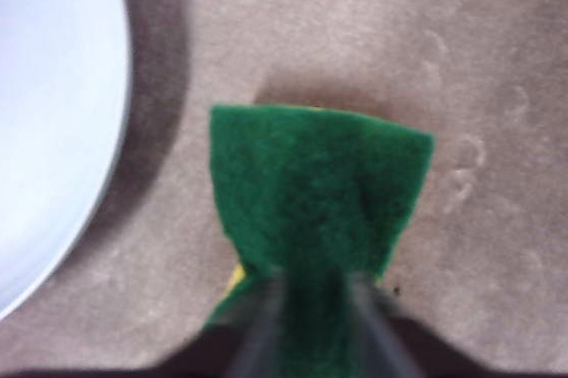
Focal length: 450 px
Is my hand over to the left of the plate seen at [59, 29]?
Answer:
no
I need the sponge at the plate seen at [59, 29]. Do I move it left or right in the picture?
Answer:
left
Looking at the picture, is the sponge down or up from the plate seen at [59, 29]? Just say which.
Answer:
down
